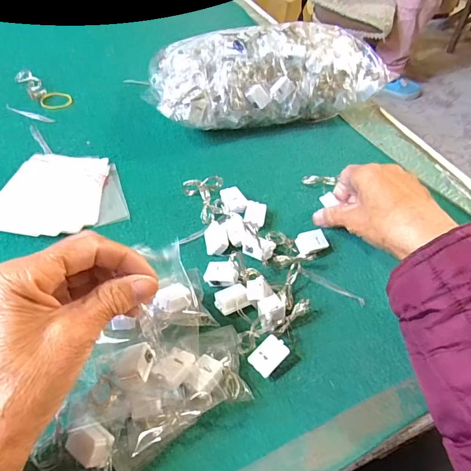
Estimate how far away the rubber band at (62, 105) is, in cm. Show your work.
Edges: (39, 102), (72, 99)
Actual size ≈ 4.3 cm
Size in the image = √((72 - 39)² + (102 - 99)²) = 33 px
Focal length ≈ 400 px
Distance = focal length × actual size / size in the image = 400 × 4.3 / 33 = 52.1 cm
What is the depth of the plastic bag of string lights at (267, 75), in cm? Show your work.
Edges: (147, 97), (388, 72)
Actual size ≈ 30.1 cm
Size in the image = √((388 - 147)² + (97 - 72)²) = 242 px
Distance = focal length × actual size / size in the image = 400 × 30.1 / 242 = 49.8 cm
